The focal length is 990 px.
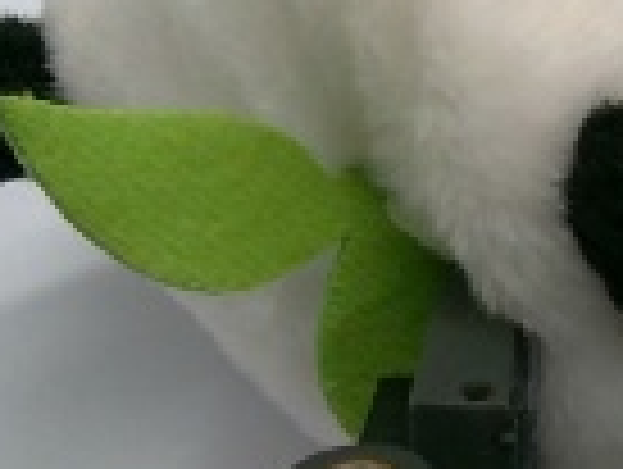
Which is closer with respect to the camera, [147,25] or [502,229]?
[502,229]

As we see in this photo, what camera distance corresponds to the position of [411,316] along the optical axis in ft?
0.346

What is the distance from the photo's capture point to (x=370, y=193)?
3.94 inches

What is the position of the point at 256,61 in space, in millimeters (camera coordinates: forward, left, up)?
(100, 5, 16)

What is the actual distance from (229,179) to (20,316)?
0.318 ft

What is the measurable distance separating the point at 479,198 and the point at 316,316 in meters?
0.033

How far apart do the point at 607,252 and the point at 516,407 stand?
0.015m

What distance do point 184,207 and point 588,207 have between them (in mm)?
42

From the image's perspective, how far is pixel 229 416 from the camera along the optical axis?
181mm

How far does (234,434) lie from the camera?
17.9 centimetres

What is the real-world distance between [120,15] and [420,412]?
5.5 cm

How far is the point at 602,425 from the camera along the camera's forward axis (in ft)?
0.289

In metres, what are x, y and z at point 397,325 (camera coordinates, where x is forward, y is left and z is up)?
(0.105, -0.009, -0.010)

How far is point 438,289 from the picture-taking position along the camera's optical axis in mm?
97

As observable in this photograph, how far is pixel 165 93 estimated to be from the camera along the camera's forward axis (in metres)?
0.110

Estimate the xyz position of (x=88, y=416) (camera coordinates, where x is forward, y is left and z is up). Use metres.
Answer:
(0.178, 0.036, -0.031)

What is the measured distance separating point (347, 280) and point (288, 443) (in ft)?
0.274

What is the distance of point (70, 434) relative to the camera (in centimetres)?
17.5

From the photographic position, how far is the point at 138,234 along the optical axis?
10.8 cm
